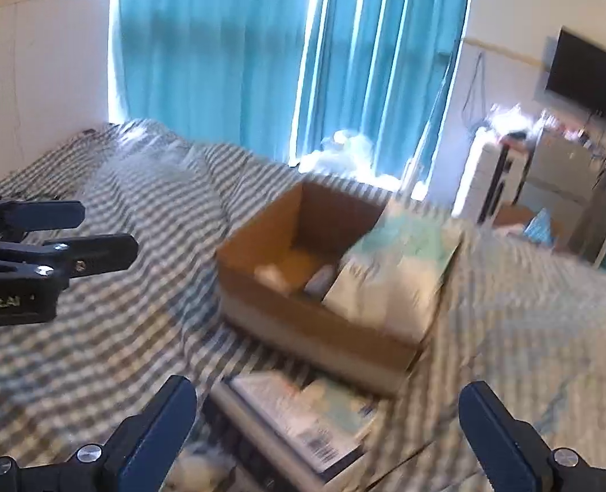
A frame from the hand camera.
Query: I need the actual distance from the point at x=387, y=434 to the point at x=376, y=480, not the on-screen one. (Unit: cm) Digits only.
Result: 5.0
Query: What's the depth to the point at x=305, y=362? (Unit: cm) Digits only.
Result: 37.5
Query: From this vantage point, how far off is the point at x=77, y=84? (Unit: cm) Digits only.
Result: 80.4
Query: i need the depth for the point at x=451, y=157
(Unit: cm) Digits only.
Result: 207.9
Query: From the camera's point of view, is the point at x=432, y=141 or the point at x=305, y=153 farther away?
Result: point at x=305, y=153
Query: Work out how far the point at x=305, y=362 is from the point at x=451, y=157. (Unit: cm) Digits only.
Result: 206.5
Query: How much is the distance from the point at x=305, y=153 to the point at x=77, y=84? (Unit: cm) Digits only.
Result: 182.2
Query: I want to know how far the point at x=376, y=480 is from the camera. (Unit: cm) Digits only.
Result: 25.3
